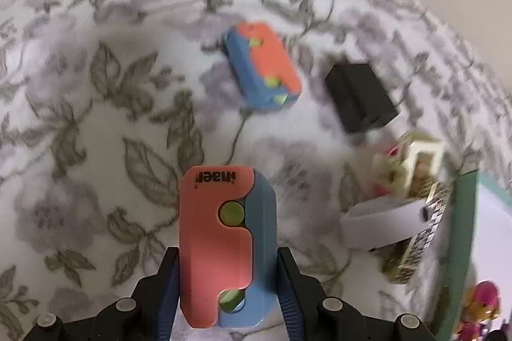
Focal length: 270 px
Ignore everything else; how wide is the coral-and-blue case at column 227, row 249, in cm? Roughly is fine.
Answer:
about 4 centimeters
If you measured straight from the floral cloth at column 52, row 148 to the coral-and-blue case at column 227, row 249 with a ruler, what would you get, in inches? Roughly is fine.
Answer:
about 6 inches
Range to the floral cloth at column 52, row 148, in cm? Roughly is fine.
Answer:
about 16 centimeters
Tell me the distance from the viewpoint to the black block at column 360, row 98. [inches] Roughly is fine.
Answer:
about 6 inches
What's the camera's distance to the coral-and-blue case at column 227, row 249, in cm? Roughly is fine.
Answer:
about 10 centimeters
